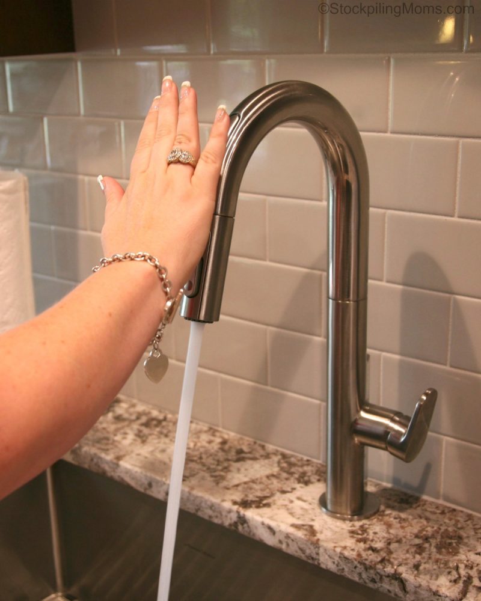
In reality, the silver charm bracelet is 6.7 cm wide.
Along the camera's viewing axis, the stainless steel faucet is 106.1 cm out.
End to end, the stainless steel faucet spans about 38.4 cm.
From the stainless steel faucet seen at column 343, row 285 to the silver charm bracelet seen at column 170, row 309 it is 23.5 cm.
Relative to the camera, the silver charm bracelet sits at a depth of 87.4 cm.
